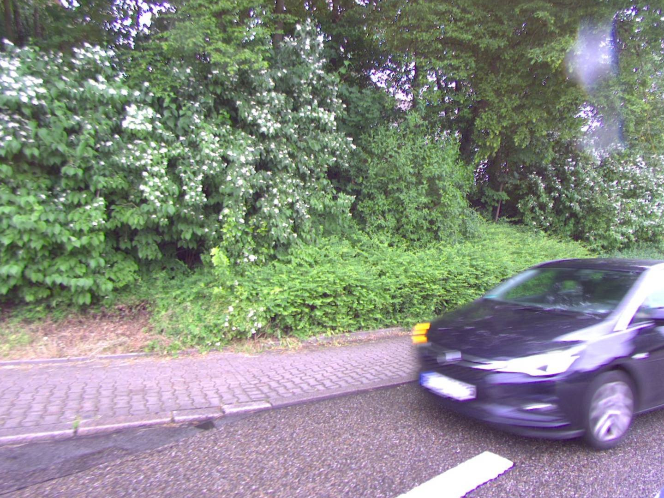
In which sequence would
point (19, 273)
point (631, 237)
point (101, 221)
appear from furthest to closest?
point (631, 237) → point (101, 221) → point (19, 273)

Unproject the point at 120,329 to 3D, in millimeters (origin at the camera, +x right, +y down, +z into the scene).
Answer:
(-2841, 1037, 6019)

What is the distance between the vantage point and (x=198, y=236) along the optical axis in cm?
714

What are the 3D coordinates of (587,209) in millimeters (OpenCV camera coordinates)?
(6858, -1018, 12615)

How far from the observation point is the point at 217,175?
648cm

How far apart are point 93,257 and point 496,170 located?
13.4m

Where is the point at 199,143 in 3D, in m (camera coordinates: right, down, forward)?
(-1.80, -1.38, 6.16)

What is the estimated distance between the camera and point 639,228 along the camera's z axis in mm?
13749

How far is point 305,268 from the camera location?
22.6 feet

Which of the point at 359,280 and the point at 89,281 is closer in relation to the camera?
the point at 89,281

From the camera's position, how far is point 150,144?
5.97 meters

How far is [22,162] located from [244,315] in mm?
3294

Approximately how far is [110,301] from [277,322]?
2362 millimetres

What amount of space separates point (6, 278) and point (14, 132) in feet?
5.74

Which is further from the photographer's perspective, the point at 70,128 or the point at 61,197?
the point at 70,128

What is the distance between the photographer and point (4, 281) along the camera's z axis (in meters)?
5.65

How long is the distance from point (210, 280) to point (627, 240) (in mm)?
12542

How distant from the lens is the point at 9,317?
5.93 m

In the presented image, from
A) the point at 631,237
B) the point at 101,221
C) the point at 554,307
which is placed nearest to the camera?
the point at 554,307

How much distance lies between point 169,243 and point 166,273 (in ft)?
2.28

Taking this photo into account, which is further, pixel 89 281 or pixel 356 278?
pixel 356 278

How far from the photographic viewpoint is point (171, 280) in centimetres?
659

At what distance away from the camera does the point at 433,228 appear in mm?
9052
